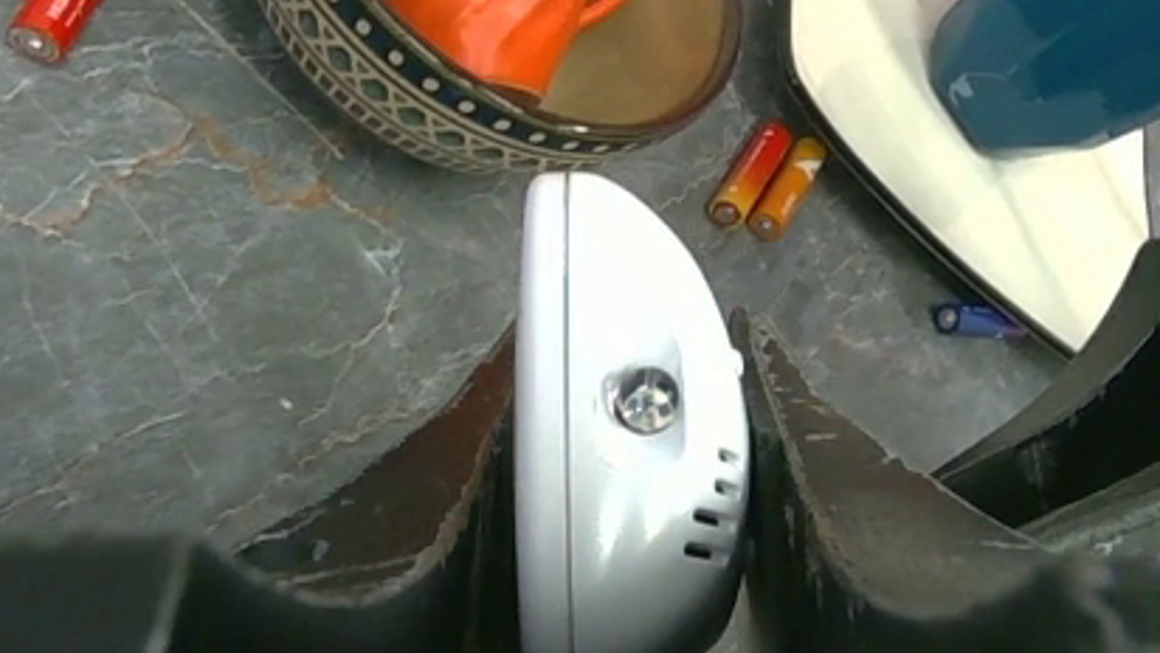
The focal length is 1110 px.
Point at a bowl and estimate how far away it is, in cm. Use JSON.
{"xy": [344, 23], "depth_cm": 18.8}
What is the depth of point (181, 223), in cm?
20.8
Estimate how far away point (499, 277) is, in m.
0.253
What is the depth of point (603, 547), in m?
0.082
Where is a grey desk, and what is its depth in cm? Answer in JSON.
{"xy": [85, 288], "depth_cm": 19.2}
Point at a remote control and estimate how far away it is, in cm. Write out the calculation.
Pixel: (626, 457)
Edge pixels: (516, 443), (747, 443)
Span in the image = 747 − 516 = 231 px
Physical span ≈ 1.8 cm
Distance from the camera = focal length × physical span ÷ span in the image = 1110 × 1.8 ÷ 231 = 8.6 cm
